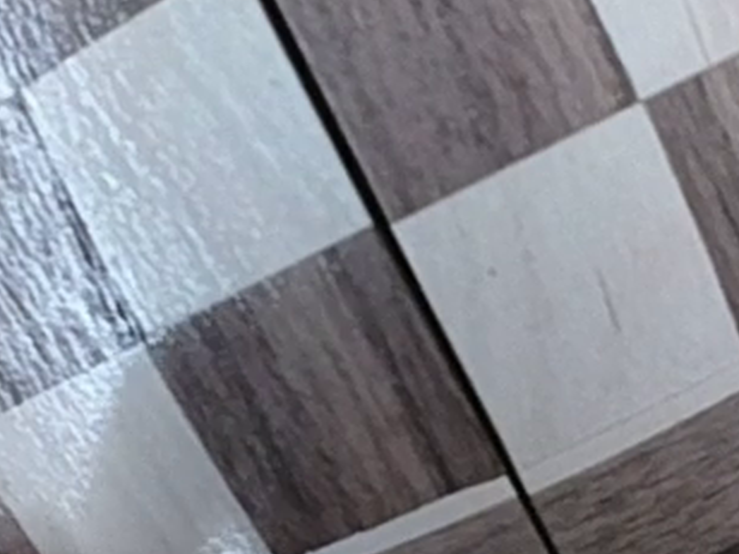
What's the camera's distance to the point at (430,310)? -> The camera is 8.5 cm from the point at (430,310).
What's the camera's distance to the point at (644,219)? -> The camera is 8.0 cm from the point at (644,219).
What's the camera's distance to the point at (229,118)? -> The camera is 8.1 cm from the point at (229,118).
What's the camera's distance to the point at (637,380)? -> The camera is 8.4 cm from the point at (637,380).
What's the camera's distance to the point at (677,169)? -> The camera is 7.9 cm from the point at (677,169).
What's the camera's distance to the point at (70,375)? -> The camera is 8.9 cm from the point at (70,375).
